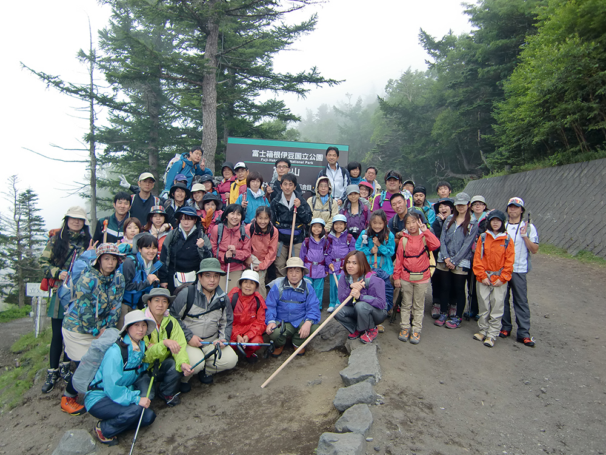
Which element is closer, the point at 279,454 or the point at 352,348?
the point at 279,454

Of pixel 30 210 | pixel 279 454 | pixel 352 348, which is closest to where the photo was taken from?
pixel 279 454

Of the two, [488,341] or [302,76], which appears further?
[302,76]

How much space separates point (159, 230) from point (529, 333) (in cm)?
710

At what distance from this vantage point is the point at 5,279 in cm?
2408

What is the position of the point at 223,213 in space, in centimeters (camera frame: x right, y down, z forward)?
(-147, -25, 632)

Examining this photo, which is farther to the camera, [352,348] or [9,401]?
[9,401]

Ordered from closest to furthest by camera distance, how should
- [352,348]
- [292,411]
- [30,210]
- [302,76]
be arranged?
[292,411] < [352,348] < [302,76] < [30,210]

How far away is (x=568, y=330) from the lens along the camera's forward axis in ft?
21.4

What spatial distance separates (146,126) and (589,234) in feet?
73.5

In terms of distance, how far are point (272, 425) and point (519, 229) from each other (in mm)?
5054

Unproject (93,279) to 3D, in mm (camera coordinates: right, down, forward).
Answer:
(-2786, 689, 4555)

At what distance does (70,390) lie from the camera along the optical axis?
194 inches

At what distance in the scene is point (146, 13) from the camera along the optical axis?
1188 cm

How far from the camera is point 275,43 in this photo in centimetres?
1747

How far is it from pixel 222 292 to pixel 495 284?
4446 millimetres

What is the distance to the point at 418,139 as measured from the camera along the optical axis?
35.1 m

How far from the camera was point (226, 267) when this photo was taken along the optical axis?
6188mm

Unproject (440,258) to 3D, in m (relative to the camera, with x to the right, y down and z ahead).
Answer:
(2.56, 0.57, 6.38)

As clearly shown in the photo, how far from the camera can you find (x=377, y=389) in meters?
4.22

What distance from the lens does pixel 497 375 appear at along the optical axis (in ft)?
16.1

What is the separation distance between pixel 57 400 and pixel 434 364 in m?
5.81

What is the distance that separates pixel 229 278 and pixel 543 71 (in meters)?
14.1
